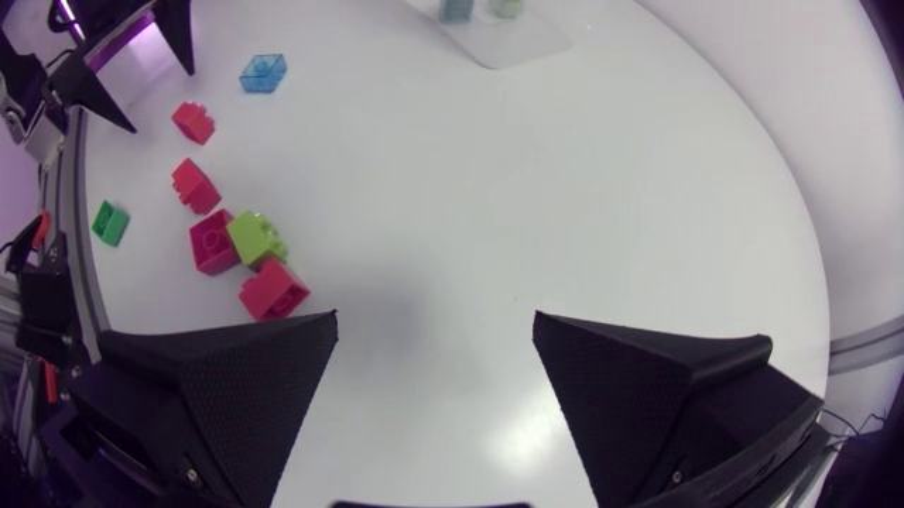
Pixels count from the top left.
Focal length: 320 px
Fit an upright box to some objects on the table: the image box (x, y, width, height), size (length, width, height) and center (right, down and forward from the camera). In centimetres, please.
1. lime green toy brick: [226, 212, 61, 58]; [3.4, 2.5, 3.1]; [-11.7, -0.5, 17.3] cm

